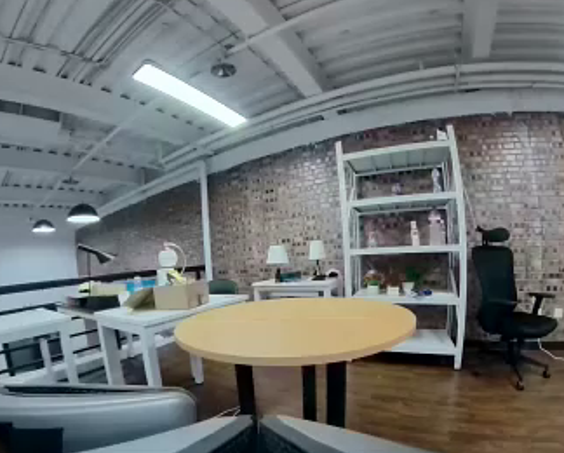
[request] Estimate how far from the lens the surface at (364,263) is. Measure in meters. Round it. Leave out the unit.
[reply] 2.80
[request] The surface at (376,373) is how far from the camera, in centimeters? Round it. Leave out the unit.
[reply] 185
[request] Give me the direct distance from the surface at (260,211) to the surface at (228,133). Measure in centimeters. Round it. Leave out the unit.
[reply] 110
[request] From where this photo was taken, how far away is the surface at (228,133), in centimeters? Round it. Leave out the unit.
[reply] 336
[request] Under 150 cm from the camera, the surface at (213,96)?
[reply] no
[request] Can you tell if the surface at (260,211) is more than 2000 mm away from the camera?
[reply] yes
